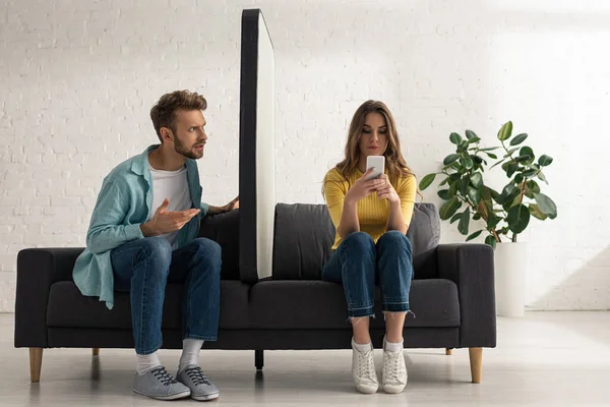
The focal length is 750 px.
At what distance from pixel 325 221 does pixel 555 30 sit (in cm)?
312

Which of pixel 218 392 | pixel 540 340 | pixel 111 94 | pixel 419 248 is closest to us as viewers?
pixel 218 392

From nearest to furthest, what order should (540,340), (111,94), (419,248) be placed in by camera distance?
1. (419,248)
2. (540,340)
3. (111,94)

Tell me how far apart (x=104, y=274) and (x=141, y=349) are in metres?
0.31

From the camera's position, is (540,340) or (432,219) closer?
(432,219)

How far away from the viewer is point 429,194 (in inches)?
218

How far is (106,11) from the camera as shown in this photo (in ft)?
18.1

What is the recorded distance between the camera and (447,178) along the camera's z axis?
17.4 feet

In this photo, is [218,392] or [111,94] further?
[111,94]

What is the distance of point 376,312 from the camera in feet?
8.68

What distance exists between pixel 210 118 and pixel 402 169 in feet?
9.49

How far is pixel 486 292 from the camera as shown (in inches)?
107

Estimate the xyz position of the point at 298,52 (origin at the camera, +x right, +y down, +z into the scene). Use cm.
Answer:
(-5, -112, 553)

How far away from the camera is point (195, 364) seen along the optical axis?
8.39ft

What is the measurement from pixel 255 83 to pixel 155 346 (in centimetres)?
97

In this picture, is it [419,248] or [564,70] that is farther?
[564,70]

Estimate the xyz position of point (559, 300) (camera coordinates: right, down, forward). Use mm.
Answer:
(1889, 720, 5539)

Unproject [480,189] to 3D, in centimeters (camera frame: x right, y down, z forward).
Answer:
(122, -10, 520)

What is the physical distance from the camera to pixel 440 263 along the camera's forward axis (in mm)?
2975

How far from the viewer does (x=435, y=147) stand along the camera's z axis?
552cm

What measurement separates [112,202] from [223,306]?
54 cm

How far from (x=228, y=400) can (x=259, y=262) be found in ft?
1.80

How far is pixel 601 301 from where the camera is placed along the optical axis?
5.53m
